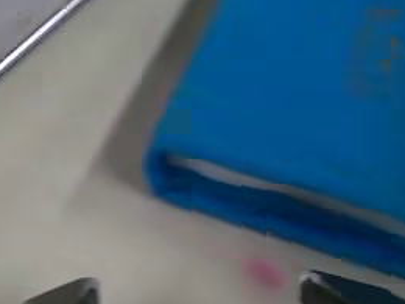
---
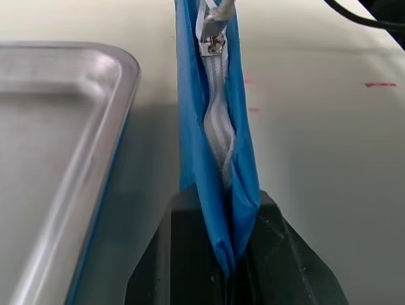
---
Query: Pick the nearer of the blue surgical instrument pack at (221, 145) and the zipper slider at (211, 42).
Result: The blue surgical instrument pack is closer.
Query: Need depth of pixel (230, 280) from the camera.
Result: Looks like 0.069m.
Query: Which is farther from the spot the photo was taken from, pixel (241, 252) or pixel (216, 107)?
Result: Pixel (216, 107) is deeper.
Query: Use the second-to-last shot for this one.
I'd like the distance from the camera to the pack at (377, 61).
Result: 0.175m from the camera.
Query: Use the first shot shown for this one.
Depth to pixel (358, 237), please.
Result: Roughly 0.149m.
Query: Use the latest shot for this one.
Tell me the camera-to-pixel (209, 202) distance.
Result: Pixel (209, 202) sits about 0.073m away.
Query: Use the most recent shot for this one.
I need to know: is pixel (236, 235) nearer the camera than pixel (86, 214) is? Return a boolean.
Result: true
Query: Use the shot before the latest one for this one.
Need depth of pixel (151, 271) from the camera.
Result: Maybe 0.144m.
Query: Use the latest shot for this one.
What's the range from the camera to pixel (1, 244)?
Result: It's about 0.159m away.
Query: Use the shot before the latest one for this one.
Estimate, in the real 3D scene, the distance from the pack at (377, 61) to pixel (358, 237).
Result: approx 0.053m
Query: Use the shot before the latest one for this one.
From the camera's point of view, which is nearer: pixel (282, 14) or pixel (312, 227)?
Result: Pixel (312, 227) is nearer the lens.
